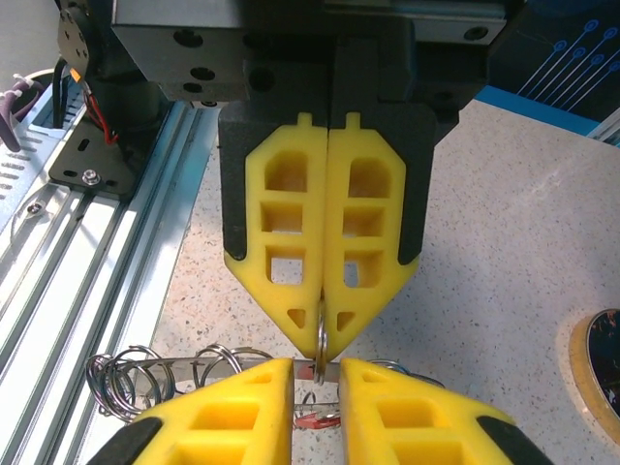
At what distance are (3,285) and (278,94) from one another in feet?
0.97

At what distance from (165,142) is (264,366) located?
35.5 centimetres

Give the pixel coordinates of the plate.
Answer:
[184,370]

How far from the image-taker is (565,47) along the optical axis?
1.991 feet

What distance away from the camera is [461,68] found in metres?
0.11

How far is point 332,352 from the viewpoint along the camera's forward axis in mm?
103

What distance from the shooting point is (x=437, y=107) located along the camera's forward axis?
124mm

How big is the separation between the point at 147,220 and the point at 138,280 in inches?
2.35

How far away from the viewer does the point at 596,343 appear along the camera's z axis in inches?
15.21

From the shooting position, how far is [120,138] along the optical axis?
14.06 inches

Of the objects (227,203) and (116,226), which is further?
(116,226)

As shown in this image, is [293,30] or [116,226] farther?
[116,226]

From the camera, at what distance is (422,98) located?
120 millimetres

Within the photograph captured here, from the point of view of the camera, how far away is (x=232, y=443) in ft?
0.19

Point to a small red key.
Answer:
[316,420]

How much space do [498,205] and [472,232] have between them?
0.07m

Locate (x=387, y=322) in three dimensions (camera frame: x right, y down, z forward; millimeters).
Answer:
(70, 80, 353)

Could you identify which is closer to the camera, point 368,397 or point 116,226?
point 368,397

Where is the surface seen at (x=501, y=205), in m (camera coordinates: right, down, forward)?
(0.247, -0.040, 0.490)
